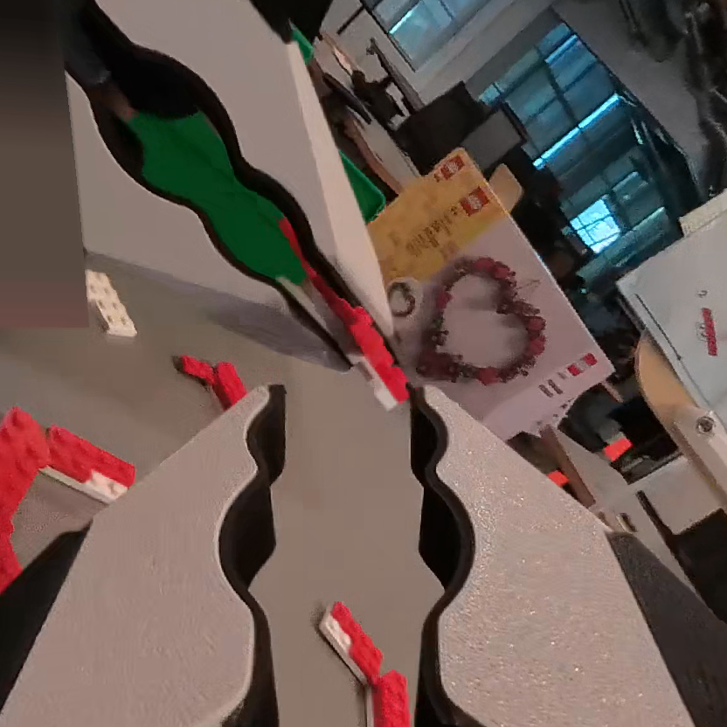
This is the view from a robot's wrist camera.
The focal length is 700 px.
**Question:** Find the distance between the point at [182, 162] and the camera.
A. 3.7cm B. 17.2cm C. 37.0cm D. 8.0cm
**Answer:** C

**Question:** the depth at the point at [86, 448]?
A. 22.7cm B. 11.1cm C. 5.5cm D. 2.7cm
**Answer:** A

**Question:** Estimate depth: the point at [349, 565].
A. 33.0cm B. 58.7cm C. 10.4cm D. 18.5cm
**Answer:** A

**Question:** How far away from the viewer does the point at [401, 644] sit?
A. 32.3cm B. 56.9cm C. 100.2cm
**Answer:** A

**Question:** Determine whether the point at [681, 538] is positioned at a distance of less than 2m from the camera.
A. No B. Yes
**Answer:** A

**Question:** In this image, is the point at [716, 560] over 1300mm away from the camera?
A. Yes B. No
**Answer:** A

